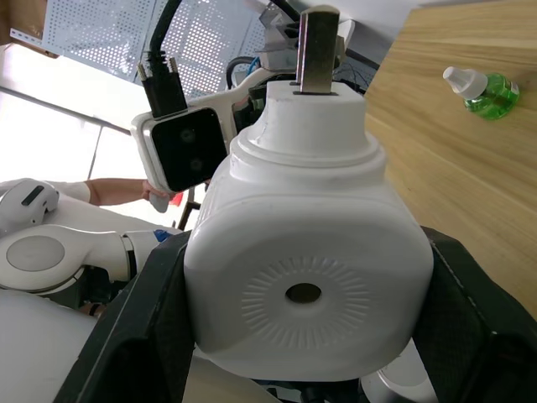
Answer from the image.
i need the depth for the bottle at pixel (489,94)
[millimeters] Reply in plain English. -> The range from the camera to the bottle at pixel (489,94) is 340mm.
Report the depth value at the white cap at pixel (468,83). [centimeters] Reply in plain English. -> The range from the camera to the white cap at pixel (468,83) is 33.8cm.
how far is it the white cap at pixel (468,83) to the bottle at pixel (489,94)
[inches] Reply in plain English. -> In the real scene, the white cap at pixel (468,83) and the bottle at pixel (489,94) are separated by 1.0in, point to point.
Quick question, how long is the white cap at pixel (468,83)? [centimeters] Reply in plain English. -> In the real world, the longest dimension of the white cap at pixel (468,83) is about 4.5cm.
